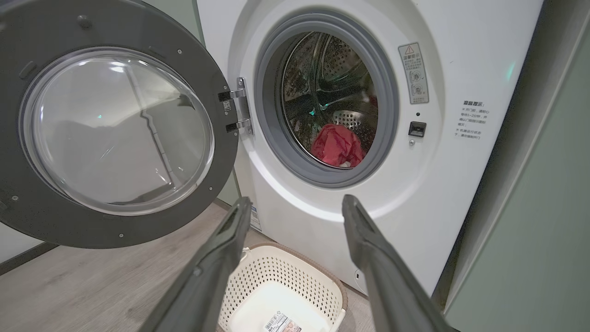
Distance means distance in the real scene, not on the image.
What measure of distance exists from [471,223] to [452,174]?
0.150m

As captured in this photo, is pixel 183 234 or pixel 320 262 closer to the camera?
pixel 320 262

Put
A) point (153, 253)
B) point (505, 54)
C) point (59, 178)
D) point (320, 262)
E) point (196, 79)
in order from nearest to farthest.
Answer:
point (505, 54), point (59, 178), point (196, 79), point (320, 262), point (153, 253)

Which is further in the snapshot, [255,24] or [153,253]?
[153,253]

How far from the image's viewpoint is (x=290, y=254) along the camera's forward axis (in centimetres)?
57.6

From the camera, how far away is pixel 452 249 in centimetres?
38.1

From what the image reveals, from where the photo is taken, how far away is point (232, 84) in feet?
1.771

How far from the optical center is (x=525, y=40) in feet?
0.702

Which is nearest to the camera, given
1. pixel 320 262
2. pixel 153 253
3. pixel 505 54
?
pixel 505 54

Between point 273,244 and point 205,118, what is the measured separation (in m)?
0.354

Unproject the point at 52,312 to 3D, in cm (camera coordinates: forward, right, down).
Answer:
(64.5, -74.1, 44.7)

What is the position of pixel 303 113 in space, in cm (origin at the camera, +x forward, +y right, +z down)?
(75.0, 3.4, -17.7)

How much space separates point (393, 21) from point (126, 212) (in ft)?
1.817

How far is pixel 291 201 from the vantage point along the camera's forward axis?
59.8 cm

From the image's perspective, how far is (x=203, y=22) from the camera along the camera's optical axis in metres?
0.508

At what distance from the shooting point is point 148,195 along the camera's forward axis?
0.463m

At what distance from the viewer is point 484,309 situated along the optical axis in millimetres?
384

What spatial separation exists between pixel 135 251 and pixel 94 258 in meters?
0.160

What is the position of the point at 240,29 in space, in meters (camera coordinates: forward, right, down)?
(0.449, -0.106, -0.276)

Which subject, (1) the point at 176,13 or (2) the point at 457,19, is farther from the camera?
(1) the point at 176,13

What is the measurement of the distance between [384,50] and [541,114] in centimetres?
20.0

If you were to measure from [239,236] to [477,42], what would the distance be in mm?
316

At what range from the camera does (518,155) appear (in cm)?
27.5
